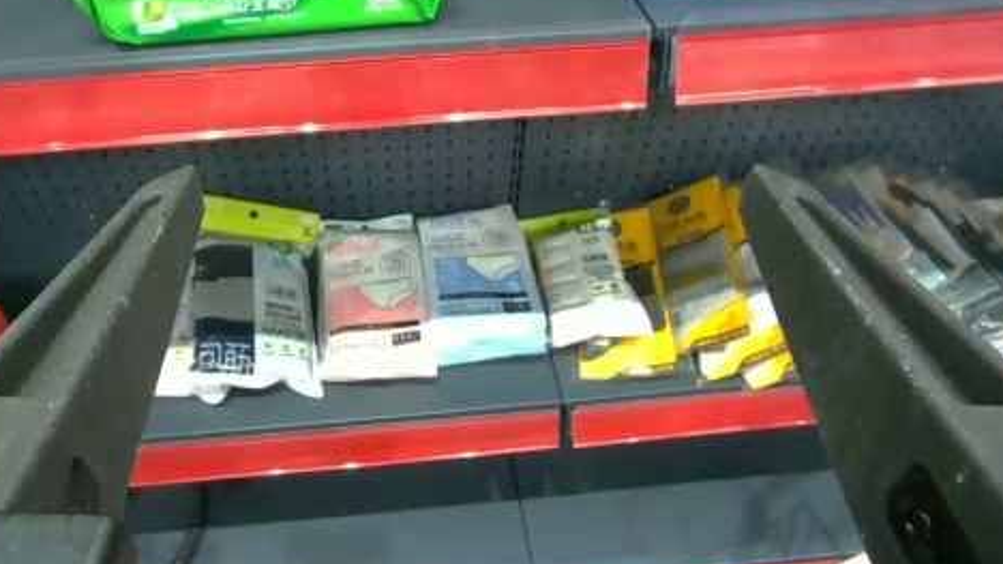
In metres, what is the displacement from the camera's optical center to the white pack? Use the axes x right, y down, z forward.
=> (0.190, 0.095, 0.734)
